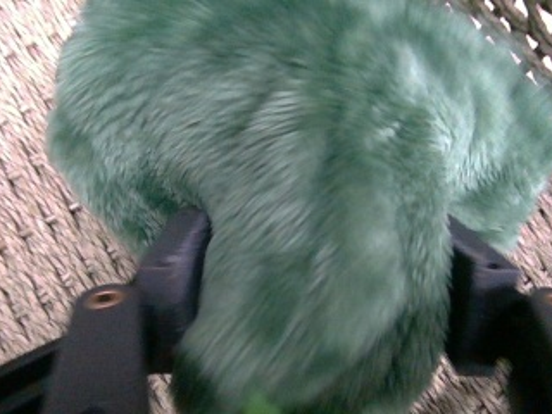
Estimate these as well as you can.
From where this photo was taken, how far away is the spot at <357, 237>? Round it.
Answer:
3in
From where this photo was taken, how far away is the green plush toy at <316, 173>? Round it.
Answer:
3in
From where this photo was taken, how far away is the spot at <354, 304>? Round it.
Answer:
3in
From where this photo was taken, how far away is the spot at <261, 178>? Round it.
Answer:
3in
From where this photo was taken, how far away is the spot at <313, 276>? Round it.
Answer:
3in
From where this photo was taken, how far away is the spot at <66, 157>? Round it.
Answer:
4in
